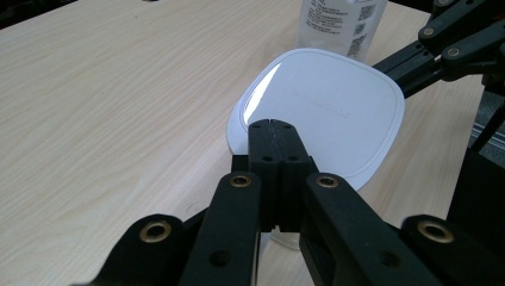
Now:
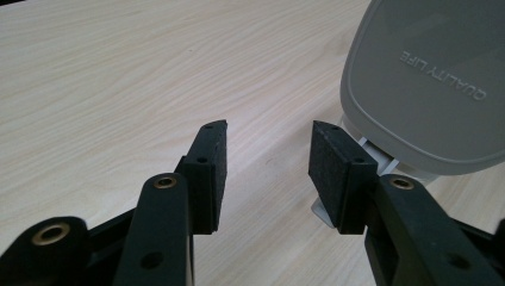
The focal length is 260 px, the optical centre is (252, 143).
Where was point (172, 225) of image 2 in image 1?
on the gripper
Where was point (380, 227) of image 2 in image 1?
on the gripper
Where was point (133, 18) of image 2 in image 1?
[37, 65]
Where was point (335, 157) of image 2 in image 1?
on the gripper
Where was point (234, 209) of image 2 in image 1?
hidden
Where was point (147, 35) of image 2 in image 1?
[52, 83]
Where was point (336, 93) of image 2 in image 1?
hidden
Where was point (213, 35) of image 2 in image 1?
[128, 70]
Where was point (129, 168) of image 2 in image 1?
[30, 251]
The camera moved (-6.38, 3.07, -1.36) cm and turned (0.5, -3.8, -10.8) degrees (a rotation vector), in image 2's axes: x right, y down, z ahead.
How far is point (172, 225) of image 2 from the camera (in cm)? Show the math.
Same point in image 1: it moves with the camera, so can't triangulate
Depth ≈ 6.0 cm
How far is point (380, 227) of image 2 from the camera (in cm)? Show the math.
Same point in image 1: it moves with the camera, so can't triangulate
Depth ≈ 7.3 cm
